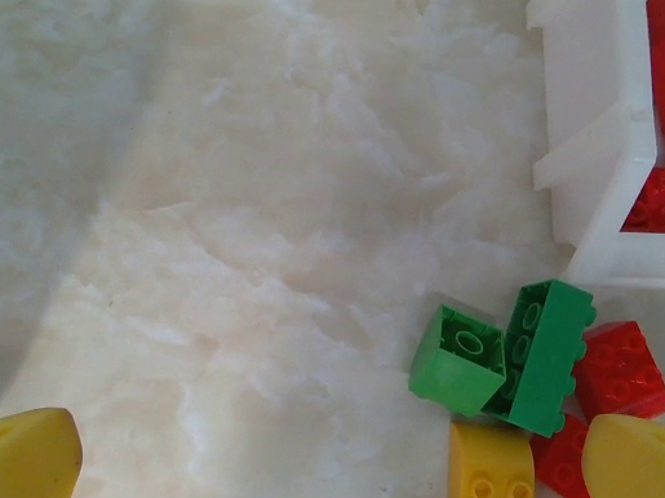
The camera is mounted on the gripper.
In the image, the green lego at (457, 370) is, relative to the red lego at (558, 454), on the left.
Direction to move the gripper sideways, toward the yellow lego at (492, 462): right.
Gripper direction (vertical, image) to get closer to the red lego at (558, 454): down.
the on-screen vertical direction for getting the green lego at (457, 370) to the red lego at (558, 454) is down
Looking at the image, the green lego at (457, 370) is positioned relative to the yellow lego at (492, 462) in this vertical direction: up.
